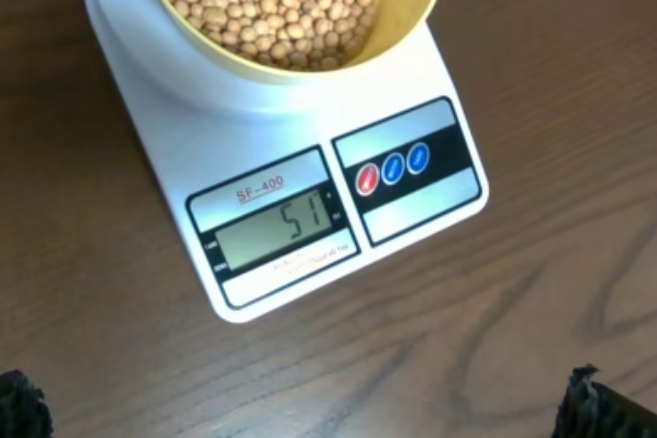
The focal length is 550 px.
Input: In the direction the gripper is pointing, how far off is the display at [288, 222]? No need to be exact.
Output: Approx. 6 in
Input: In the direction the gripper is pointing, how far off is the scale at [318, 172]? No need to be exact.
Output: Approx. 7 in
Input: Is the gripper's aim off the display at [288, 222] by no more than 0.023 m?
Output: No
